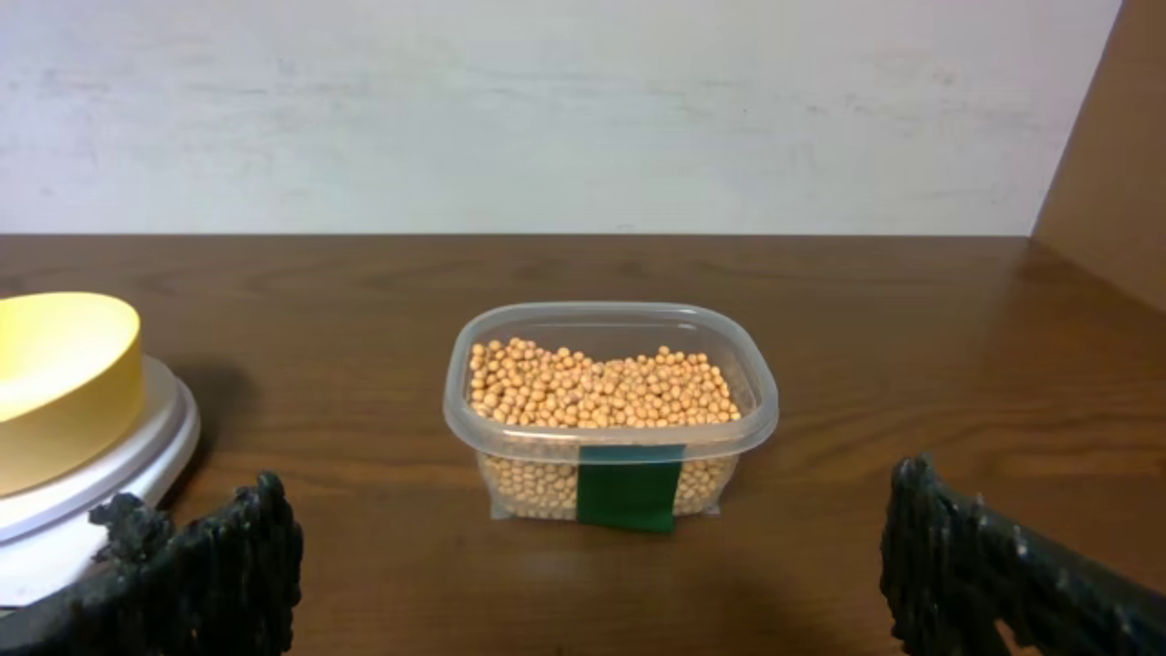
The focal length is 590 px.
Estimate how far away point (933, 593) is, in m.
0.076
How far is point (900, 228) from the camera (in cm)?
65.7
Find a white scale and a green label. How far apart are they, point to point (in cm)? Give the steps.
White scale: at (50, 538), depth ~ 25.7 cm
Green label: at (625, 491), depth ~ 27.2 cm
Difference across the image ~ 25.4 cm
Depth difference = 27.2 - 25.7 = 1.5 cm
Straight-line distance = sqrt(difference across the image**2 + depth difference**2) = sqrt(25.4**2 + 1.5**2) = 25.4 cm
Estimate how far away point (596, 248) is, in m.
0.591
